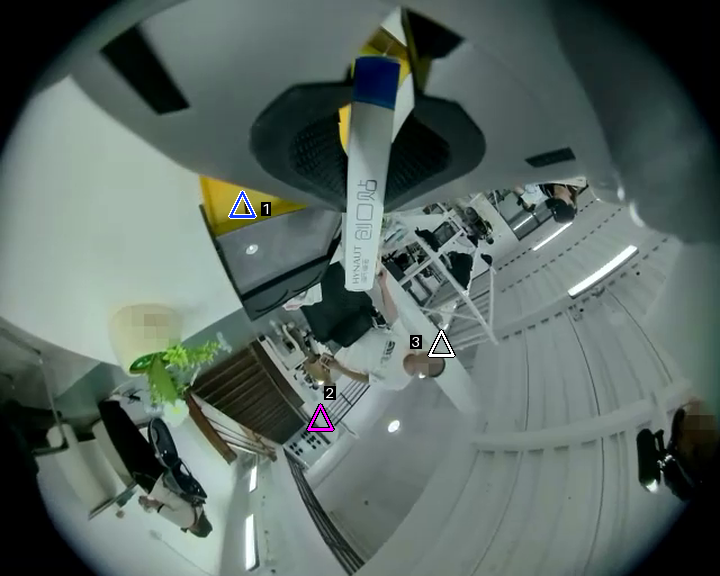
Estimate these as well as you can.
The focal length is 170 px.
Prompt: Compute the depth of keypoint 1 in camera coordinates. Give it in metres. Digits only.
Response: 0.18

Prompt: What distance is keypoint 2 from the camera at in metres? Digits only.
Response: 2.53

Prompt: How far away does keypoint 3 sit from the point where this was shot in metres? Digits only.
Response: 1.59

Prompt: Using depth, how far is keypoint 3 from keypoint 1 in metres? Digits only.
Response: 1.82

